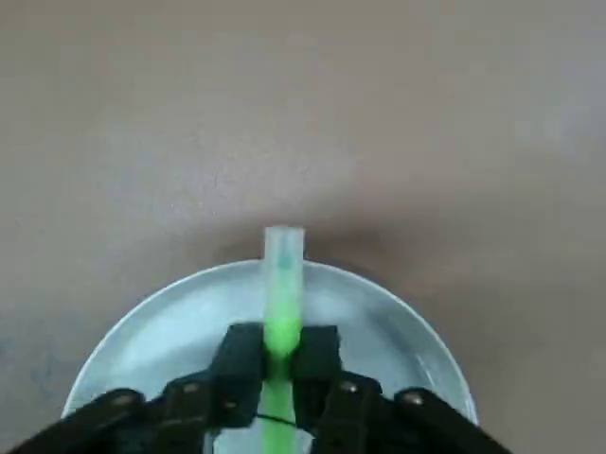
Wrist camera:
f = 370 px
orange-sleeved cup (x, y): not visible
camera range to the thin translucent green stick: 0.14 m
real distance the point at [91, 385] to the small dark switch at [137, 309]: no small dark switch visible
